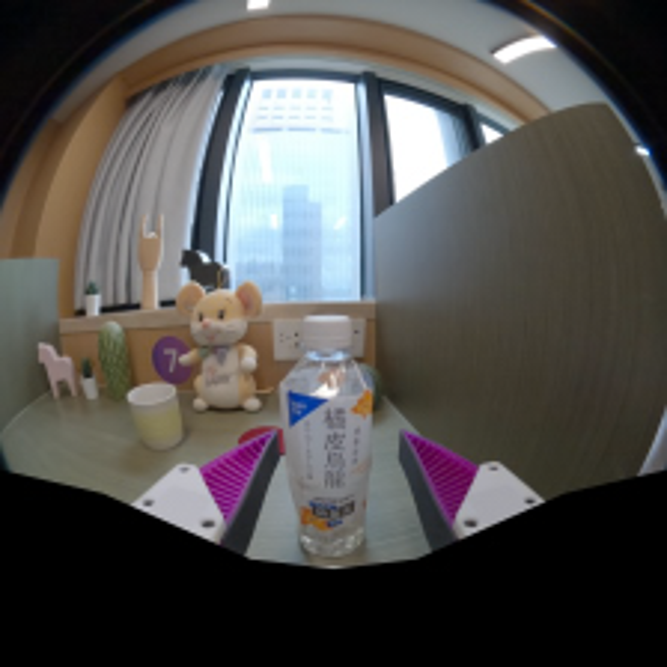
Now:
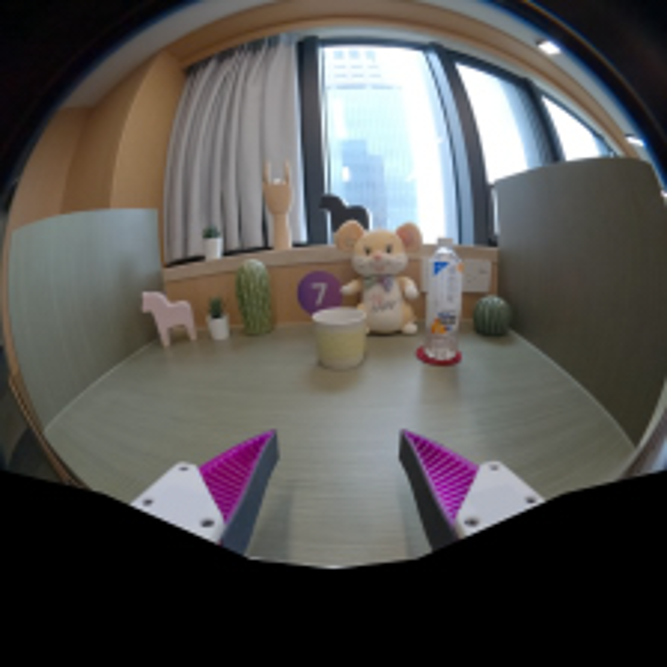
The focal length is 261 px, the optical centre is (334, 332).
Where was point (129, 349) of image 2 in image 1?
[33, 396]
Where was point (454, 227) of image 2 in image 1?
[357, 279]
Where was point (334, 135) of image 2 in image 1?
[238, 180]
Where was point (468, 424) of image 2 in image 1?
hidden
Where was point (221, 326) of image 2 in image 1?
[91, 385]
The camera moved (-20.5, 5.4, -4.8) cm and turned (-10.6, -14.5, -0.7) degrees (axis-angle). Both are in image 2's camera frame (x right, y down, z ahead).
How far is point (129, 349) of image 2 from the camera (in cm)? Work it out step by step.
Match in image 1: (33, 396)
Lens distortion: too large to triangulate
Estimated depth ~ 54.2 cm
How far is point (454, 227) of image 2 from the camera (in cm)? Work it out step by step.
Match in image 1: (357, 279)
Lens distortion: too large to triangulate
Estimated depth ~ 118.8 cm
